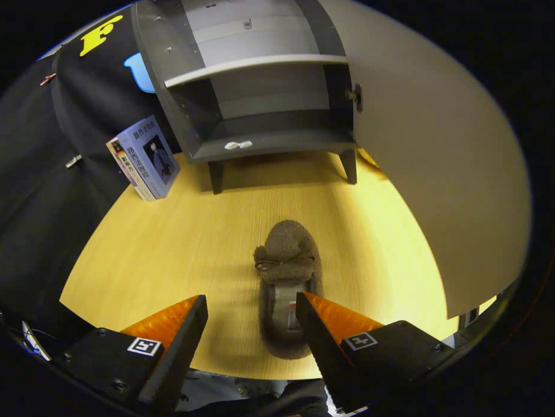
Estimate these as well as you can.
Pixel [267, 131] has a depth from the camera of 42.4 centimetres.
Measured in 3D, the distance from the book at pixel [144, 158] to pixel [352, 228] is 50.3 centimetres.
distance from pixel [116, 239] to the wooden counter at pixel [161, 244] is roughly 17.0 centimetres
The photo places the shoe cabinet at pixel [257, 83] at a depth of 49.0 centimetres.
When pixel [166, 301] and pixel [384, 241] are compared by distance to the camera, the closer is pixel [166, 301].
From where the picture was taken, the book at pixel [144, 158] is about 39.2 centimetres away.
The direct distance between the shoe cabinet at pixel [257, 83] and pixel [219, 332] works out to 70.6 centimetres.
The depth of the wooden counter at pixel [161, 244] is 35.3 centimetres.
